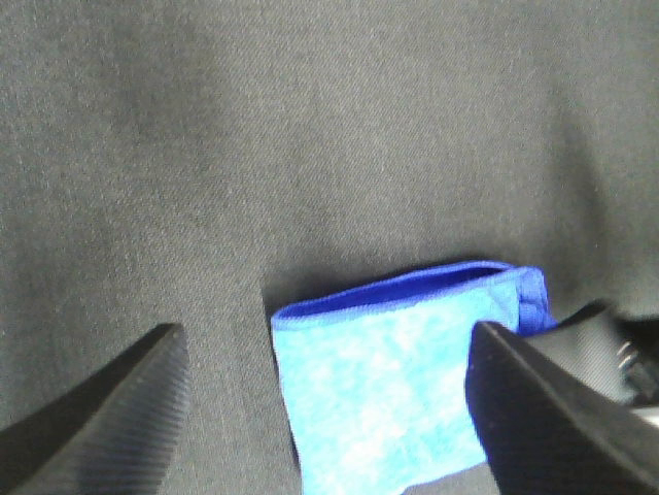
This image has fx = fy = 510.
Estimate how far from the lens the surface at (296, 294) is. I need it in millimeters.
278 millimeters.
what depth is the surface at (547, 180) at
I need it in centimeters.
35.2 centimeters.
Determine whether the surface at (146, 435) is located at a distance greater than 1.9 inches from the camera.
Yes.
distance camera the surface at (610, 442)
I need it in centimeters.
7.1 centimeters.
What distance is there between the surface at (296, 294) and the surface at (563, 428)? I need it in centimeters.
20.7 centimeters.
